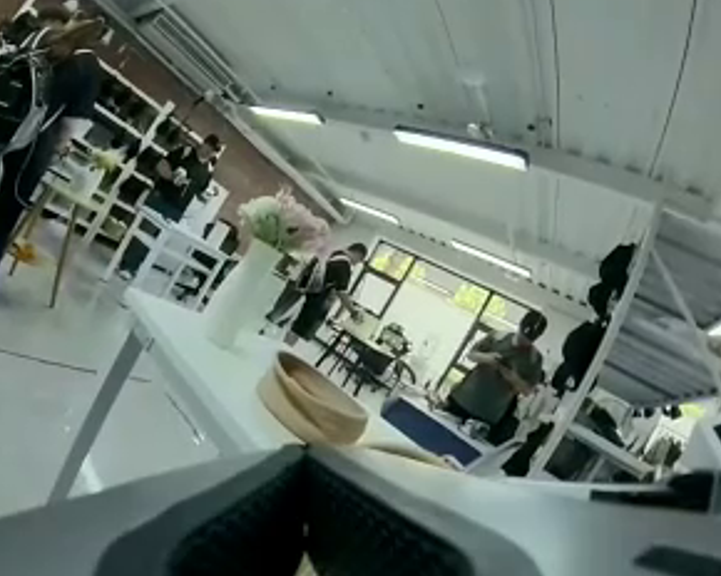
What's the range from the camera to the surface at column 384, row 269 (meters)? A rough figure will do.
4.9 meters
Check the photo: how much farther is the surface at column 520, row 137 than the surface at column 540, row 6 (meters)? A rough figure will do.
1.2 meters
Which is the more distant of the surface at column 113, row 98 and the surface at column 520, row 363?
The surface at column 113, row 98
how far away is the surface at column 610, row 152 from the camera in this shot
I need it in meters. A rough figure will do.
2.5 meters
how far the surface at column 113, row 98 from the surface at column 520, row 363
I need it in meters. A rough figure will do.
4.8 meters
